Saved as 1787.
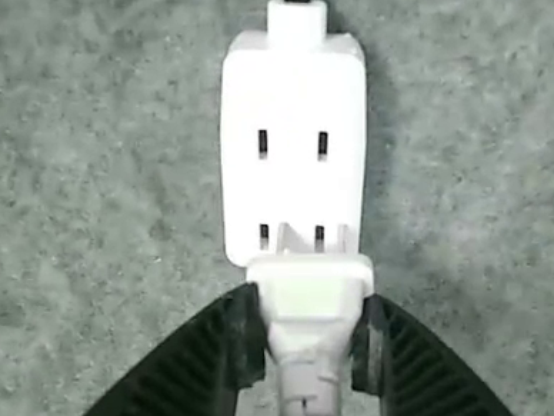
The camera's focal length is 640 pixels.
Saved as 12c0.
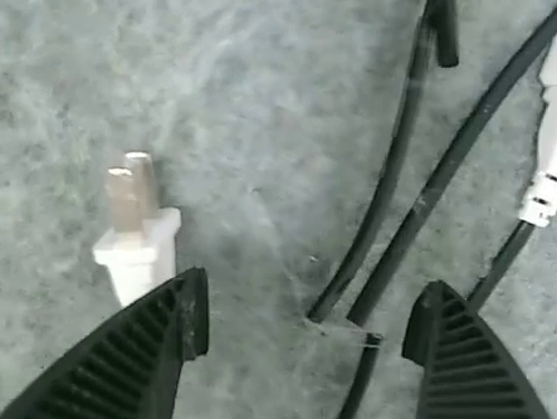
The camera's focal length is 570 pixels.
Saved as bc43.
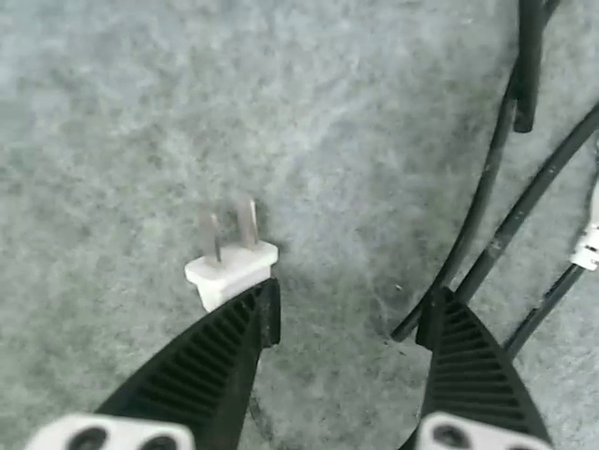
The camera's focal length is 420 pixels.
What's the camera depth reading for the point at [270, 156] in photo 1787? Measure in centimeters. 12.6 cm
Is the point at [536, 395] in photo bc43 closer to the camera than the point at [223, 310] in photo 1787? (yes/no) no
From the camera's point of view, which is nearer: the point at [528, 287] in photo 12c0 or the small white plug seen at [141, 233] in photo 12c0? the small white plug seen at [141, 233] in photo 12c0
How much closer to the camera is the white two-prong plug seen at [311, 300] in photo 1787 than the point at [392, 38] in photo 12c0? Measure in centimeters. 3.1 cm
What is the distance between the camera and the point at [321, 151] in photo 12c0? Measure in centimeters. 15.7 cm
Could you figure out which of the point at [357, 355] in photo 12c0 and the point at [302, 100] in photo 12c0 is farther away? the point at [357, 355] in photo 12c0
